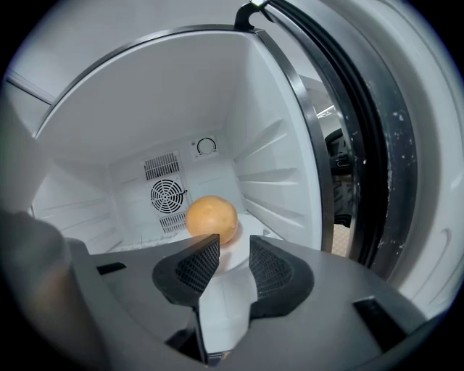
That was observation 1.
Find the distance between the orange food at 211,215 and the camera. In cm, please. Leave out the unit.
12.6
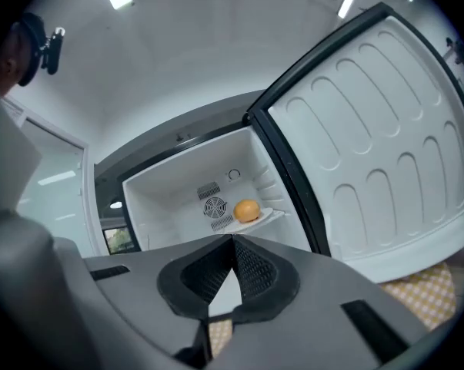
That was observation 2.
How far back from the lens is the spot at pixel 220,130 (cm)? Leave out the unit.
27.2
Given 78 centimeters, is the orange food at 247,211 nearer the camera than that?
Yes.
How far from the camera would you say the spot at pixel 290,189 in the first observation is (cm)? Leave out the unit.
9.7
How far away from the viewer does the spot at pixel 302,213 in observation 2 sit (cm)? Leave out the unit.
22.6
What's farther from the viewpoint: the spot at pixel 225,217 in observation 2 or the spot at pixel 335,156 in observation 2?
spot at pixel 225,217 in observation 2
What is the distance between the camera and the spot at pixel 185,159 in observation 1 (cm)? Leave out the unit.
24.7
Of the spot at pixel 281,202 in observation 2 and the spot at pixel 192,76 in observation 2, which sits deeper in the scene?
spot at pixel 192,76 in observation 2
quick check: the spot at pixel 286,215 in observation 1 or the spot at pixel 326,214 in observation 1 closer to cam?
spot at pixel 326,214 in observation 1
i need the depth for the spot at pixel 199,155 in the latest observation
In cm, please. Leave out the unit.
29.5
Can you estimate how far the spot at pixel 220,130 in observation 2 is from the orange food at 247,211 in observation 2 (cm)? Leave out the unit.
22.8
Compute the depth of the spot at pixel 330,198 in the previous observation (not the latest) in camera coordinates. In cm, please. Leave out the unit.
7.7
